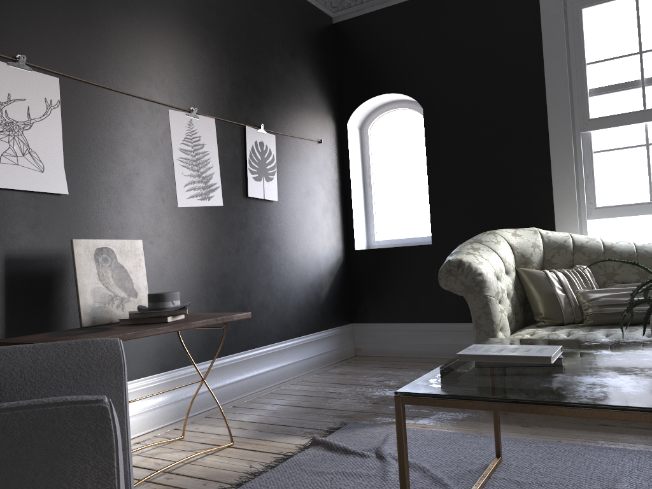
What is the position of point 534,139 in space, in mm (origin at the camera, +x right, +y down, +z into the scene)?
(1817, -1011, 4919)

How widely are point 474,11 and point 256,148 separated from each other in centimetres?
243

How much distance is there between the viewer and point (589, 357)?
198cm

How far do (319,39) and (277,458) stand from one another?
425 cm

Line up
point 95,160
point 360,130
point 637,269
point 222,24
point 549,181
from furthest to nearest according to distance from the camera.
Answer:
1. point 360,130
2. point 549,181
3. point 222,24
4. point 637,269
5. point 95,160

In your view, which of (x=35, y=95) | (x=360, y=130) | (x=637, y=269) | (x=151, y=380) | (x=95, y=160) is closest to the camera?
(x=35, y=95)

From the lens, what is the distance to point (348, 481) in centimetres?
244

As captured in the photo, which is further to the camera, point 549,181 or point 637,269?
point 549,181

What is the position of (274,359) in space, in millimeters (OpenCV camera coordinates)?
(-420, 849, 4627)

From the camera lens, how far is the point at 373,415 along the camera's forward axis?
138 inches

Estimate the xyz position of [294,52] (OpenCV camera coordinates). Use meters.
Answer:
(-0.29, -1.88, 5.22)

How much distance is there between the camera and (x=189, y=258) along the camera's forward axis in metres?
3.88

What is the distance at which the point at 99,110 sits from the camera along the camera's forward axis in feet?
10.9

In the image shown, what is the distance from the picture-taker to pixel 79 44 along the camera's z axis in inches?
127

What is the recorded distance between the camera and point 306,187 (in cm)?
526

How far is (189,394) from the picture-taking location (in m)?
3.77

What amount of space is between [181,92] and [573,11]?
3.24 metres

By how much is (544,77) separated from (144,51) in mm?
3296

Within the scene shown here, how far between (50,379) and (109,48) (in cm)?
268

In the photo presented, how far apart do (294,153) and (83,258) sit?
8.66 ft

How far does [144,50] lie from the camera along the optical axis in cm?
365

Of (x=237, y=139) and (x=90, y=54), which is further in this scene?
(x=237, y=139)

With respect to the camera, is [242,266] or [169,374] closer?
[169,374]
